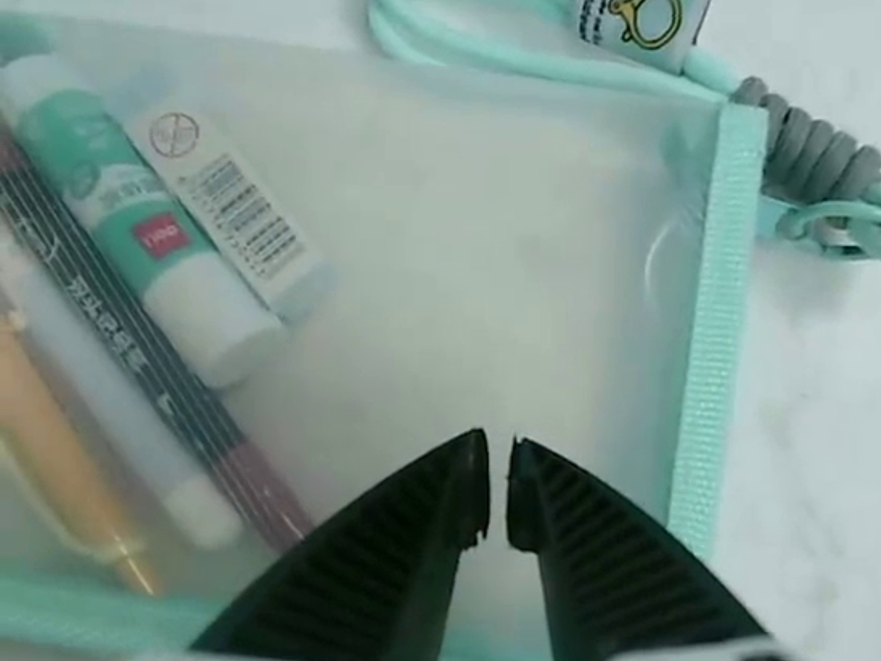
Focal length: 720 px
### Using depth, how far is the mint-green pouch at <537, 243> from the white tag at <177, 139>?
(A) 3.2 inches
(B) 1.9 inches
(A) 3.2 inches

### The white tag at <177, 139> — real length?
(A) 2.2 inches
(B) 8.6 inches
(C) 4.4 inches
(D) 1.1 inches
(A) 2.2 inches

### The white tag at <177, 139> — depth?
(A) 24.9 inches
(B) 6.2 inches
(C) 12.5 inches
(B) 6.2 inches

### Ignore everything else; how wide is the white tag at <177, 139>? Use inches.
0.6 inches

